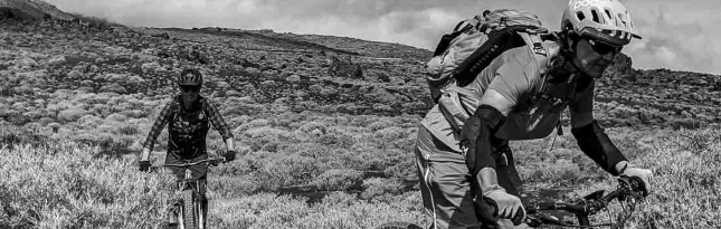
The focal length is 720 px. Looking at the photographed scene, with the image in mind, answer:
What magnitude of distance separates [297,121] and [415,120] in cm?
493

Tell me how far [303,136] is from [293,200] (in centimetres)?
1145

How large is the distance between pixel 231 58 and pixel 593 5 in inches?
1759

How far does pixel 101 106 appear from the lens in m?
28.7

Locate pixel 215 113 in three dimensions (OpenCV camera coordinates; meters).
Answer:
(-1.49, -0.01, 7.56)

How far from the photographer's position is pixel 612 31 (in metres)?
3.09

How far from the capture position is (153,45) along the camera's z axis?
47014 millimetres

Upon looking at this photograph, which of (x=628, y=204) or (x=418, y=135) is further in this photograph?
(x=418, y=135)

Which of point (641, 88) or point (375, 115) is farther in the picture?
point (641, 88)

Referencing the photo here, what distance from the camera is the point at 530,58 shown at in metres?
3.23

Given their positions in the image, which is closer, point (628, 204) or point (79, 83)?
point (628, 204)

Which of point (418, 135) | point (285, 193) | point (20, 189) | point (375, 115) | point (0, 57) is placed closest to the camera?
point (418, 135)

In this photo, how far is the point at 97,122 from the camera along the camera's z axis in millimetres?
25692

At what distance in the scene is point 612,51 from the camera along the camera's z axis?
3.15 m

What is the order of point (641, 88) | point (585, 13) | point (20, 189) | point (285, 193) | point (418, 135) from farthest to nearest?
point (641, 88), point (285, 193), point (20, 189), point (418, 135), point (585, 13)

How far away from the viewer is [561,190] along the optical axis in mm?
14322

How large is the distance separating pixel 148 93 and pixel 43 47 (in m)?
11.6

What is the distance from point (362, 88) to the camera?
39.4 m

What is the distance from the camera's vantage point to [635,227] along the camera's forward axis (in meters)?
5.37

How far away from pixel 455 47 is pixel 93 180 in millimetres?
4181

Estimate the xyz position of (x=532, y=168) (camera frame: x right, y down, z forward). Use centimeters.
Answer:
(421, 131, 1739)

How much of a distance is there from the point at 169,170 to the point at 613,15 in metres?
5.44

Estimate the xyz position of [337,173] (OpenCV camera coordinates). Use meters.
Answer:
(-0.54, 1.40, 17.15)
